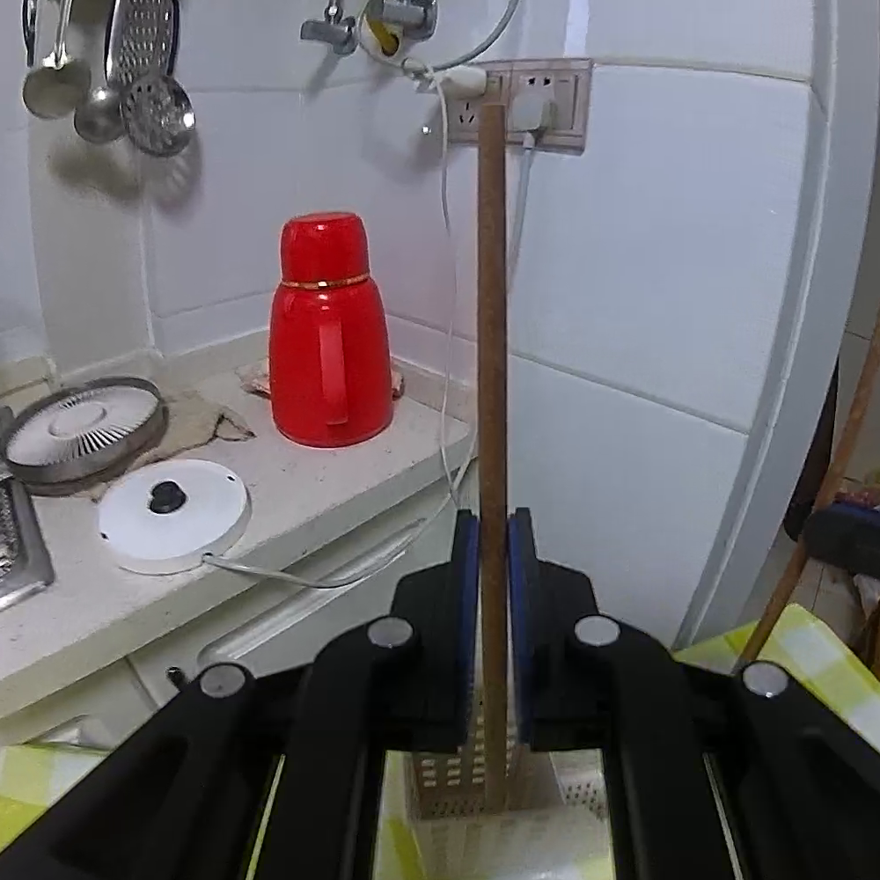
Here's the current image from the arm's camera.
To widen the gap between the red thermos and the white lid, which way in the picture should the red thermos be slid, right or left?
a) right
b) left
a
Using top-left origin pixel coordinates, which of the white lid or the red thermos has the maximum vertical coordinate?
a) the white lid
b) the red thermos
a
Cropping away the half of the image with the white lid, which half would be kept, left or right?
a) left
b) right
b
Measuring horizontal pixel position from the image's left edge, is the red thermos nearer to that edge than the round fan-like disc?
a) no
b) yes
a
